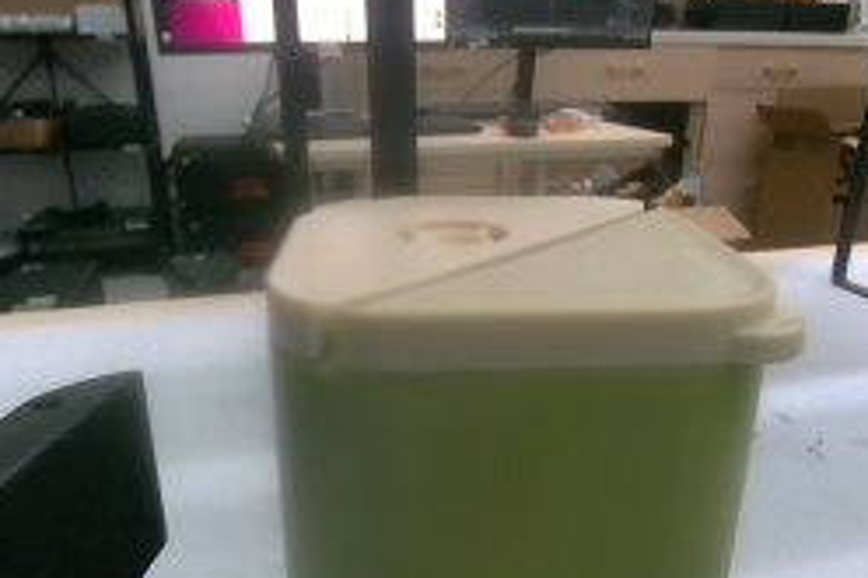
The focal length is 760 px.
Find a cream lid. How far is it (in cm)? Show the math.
Pixel: (509, 296)
Edge pixels: (271, 283), (768, 283)
Apparent span = 768 - 271 = 497 px
Real span ≈ 5.6 cm
Distance = focal length * real span / apparent span = 760 * 5.6 / 497 = 8.6 cm
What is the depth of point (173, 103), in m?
2.89
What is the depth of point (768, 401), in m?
0.34
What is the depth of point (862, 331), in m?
0.43
